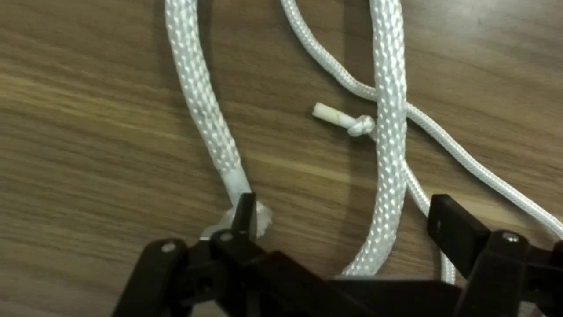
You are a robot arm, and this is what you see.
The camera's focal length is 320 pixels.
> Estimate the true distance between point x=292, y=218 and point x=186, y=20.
~11.1 cm
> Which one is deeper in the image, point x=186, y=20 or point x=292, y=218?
The more distant is point x=292, y=218.
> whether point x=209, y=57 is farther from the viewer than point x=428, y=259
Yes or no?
No
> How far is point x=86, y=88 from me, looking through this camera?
Depth: 15.6 cm.
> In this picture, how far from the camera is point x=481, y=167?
Approximately 17.5 cm.
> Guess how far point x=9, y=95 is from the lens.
Roughly 15.4 cm.
